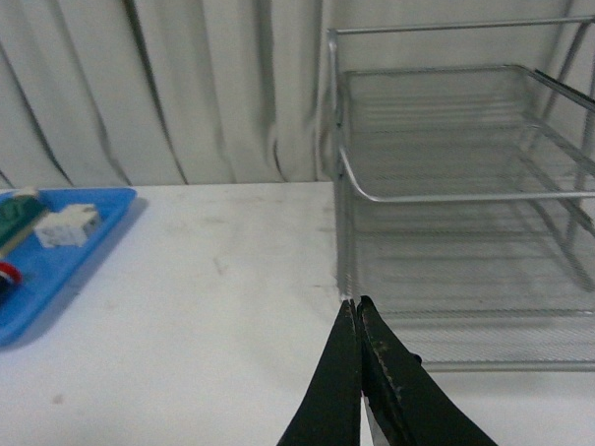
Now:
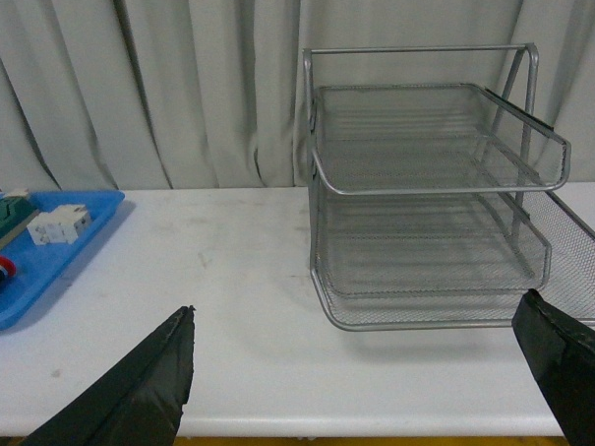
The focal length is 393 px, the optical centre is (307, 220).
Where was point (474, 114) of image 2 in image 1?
[520, 100]
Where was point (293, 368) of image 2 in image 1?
hidden
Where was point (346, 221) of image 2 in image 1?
[375, 221]
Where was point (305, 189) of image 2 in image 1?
[329, 184]
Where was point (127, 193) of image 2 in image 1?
[139, 190]
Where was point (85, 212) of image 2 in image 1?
[94, 212]
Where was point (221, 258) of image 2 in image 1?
[238, 264]
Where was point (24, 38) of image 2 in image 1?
[24, 26]
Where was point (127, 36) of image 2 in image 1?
[134, 21]
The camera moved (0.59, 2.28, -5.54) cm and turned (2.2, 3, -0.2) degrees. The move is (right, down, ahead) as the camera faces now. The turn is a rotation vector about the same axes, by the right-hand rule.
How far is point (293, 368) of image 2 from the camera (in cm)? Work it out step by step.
In image 1: hidden, so can't triangulate
Depth ≈ 40.0 cm
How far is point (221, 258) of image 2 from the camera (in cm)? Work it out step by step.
In image 1: (238, 264)
Lens distortion: small
Corrected for the turn = (238, 264) rotated by (-2.2, -3, 0.2) degrees = (216, 280)
Parallax in y = 280 - 258 = 22 px
Pixels from centre = 280 - 220 = 60 px
Depth = (focal length · move down - pixels from centre · move ahead) / parallax = (393 · 2.28 - 60 · (-5.54)) / 22 = (896.04 - (-332.4)) / 22 = 1228.44 / 22 = 55.8 cm
